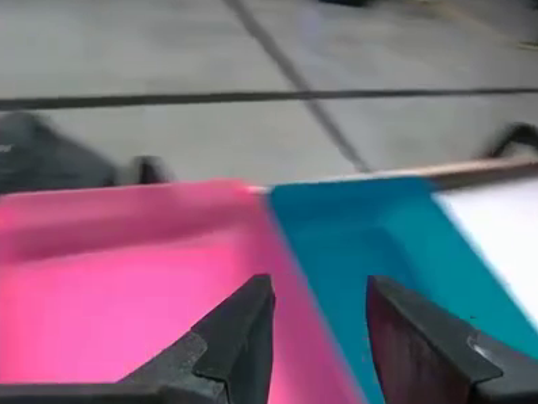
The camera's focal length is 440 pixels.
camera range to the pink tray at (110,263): 340 millimeters
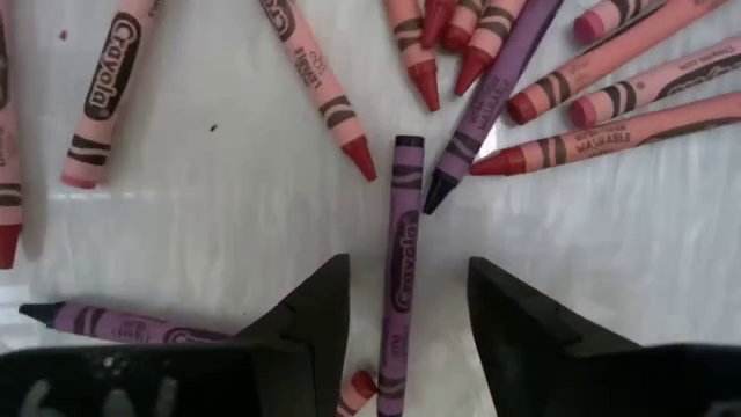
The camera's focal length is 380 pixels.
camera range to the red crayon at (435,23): 91 millimeters
